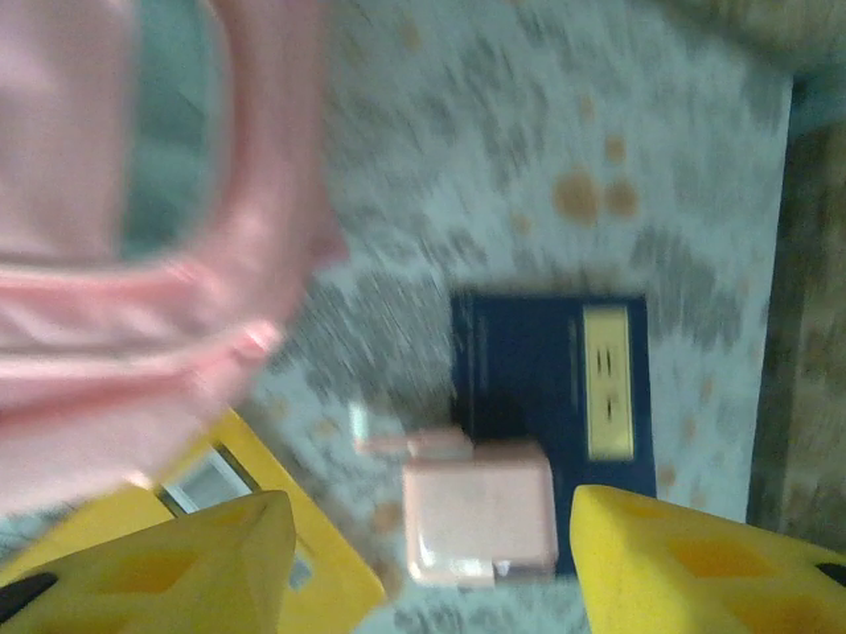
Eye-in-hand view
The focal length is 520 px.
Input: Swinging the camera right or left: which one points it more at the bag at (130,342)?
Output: left
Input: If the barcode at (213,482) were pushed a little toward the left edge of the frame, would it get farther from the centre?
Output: yes
